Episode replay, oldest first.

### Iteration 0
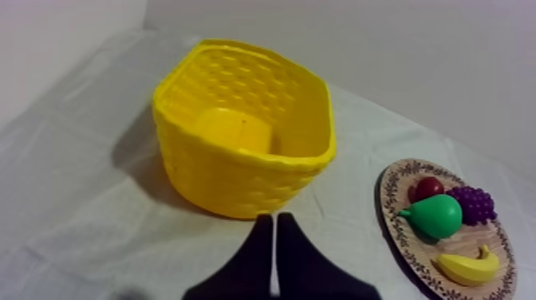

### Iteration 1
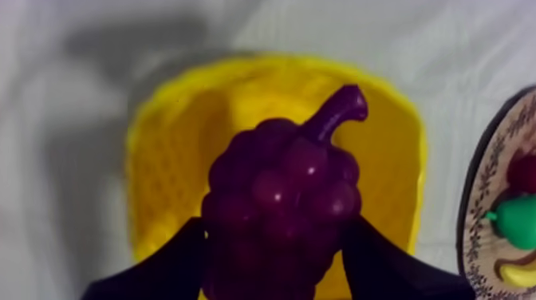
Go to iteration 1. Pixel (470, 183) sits 0.29 m from the camera.
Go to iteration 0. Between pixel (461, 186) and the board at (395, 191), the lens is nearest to the board at (395, 191).
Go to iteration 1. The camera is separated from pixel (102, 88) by 0.27 m.
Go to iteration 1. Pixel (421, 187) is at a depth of 0.18 m.
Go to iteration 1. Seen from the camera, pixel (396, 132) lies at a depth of 0.20 m.
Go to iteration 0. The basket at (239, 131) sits 0.45 m from the camera.
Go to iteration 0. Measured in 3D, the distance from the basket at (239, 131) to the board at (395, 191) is 0.25 m.
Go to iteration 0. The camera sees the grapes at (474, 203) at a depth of 0.45 m.
